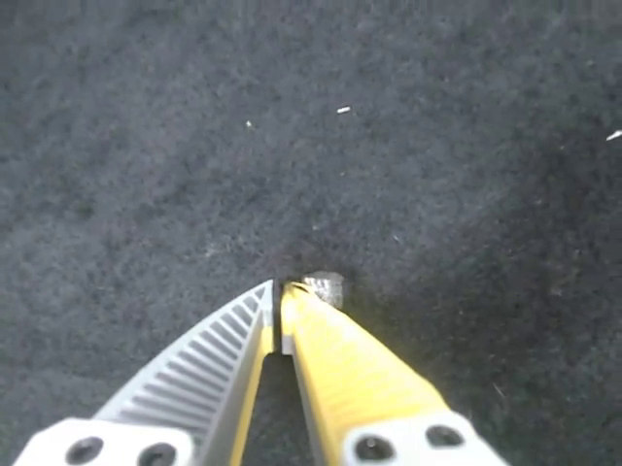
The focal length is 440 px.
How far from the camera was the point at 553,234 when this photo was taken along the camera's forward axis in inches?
4.57

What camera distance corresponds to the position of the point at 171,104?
112 millimetres

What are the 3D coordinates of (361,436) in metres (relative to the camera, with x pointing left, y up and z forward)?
(-0.010, -0.034, 0.072)

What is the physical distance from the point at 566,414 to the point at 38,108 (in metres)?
0.166

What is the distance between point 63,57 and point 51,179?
0.102ft

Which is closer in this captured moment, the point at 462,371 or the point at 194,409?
the point at 194,409

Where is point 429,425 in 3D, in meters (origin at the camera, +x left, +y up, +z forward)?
(-0.021, -0.033, 0.073)

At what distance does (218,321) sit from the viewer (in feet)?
0.351

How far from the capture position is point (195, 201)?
0.384 feet

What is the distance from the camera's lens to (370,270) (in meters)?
0.119

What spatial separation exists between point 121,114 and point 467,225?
0.308 feet

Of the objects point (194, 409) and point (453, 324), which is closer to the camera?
point (194, 409)

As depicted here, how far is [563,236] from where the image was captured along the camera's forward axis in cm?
11.6

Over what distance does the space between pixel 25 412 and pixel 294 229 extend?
0.097 metres

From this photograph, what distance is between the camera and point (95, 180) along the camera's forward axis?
0.117 m

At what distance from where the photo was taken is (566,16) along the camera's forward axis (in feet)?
0.348

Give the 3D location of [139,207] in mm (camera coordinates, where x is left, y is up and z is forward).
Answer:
(43, 5, 118)

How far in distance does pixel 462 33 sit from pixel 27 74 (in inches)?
4.27

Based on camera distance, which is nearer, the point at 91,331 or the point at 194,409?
the point at 194,409

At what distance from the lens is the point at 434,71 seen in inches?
4.31

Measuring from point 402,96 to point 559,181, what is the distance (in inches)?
1.80
